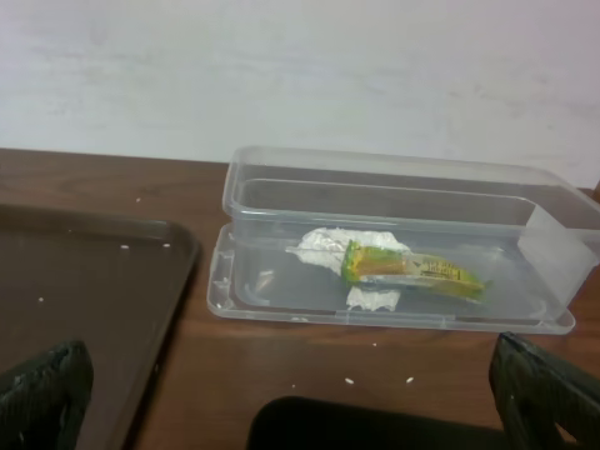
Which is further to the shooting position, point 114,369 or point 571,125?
point 571,125

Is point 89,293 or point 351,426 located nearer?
point 351,426

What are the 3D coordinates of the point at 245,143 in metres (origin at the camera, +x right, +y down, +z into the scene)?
(-0.079, -0.118, 0.581)

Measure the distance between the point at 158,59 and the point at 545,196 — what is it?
1.567ft

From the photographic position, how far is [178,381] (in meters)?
0.278

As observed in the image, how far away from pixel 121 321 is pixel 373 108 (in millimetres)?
420

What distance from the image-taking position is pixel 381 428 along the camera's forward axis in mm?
263

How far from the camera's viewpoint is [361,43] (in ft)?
1.703

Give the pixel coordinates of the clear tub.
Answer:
[411,238]

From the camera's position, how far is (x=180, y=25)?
19.57 inches

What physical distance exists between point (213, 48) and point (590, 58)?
0.496 meters

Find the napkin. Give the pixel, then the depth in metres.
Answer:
(331, 245), 0.345 metres

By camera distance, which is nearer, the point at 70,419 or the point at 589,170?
the point at 70,419

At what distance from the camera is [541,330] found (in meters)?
0.367

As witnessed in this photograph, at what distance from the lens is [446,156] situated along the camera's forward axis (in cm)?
60.7

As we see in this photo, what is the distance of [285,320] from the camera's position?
0.340 m

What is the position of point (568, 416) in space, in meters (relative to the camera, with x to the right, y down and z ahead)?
(0.047, 0.034, 0.073)

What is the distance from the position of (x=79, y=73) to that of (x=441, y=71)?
480 mm

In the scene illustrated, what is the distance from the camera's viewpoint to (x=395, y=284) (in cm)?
36.0
